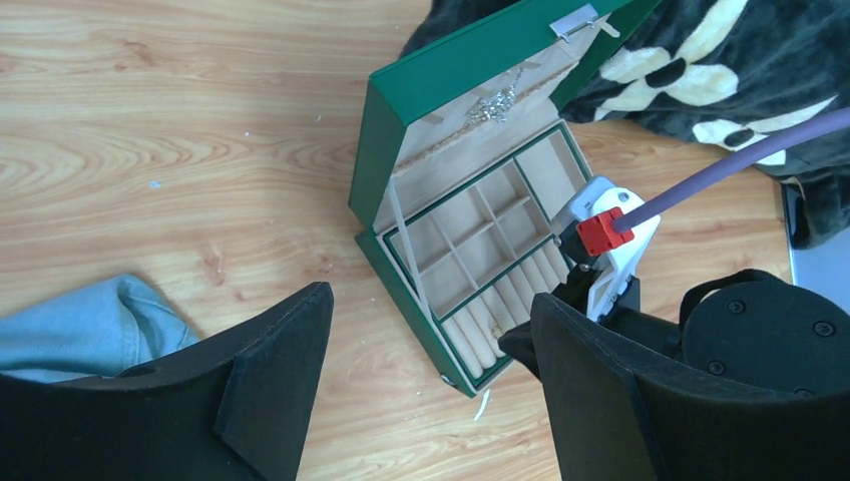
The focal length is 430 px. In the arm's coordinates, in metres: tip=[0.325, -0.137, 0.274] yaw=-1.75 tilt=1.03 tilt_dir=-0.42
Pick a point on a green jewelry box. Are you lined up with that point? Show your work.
Green jewelry box: at (470, 167)
Where the gripper would land if lowered straight down: (326, 293)
Offset right in the image ≈ 0.112 m
Offset up in the image ≈ 0.114 m
Image right, in the arm's axes = (cos(yaw), sin(yaw)) = (cos(-1.75), sin(-1.75)) = (-0.178, -0.984)
Image up, in the arm's axes = (-sin(yaw), cos(yaw)) = (0.984, -0.178)
Move = offset right × image right + offset up × image up = 0.112 × (-0.178, -0.984) + 0.114 × (0.984, -0.178) = (0.092, -0.131) m
Goal = tip + move = (0.325, -0.137) + (0.092, -0.131) = (0.417, -0.268) m
Length of the move = √(0.092² + (-0.131)²) = 0.160 m
Lined up (within 0.02 m)? 0.160 ≥ 0.02, so no
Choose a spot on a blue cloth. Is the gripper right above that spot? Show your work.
Blue cloth: at (101, 330)
Where the gripper would land if lowered straight down: (326, 293)
Offset right in the image ≈ -0.157 m
Offset up in the image ≈ -0.029 m
Image right, in the arm's axes = (cos(yaw), sin(yaw)) = (cos(-1.75), sin(-1.75)) = (-0.178, -0.984)
Image up, in the arm's axes = (-sin(yaw), cos(yaw)) = (0.984, -0.178)
Move = offset right × image right + offset up × image up = -0.157 × (-0.178, -0.984) + (-0.029) × (0.984, -0.178) = (-0.001, 0.160) m
Goal = tip + move = (0.325, -0.137) + (-0.001, 0.160) = (0.324, 0.023) m
Length of the move = √((-0.001)² + 0.160²) = 0.160 m
Lined up (within 0.02 m)? 0.160 ≥ 0.02, so no
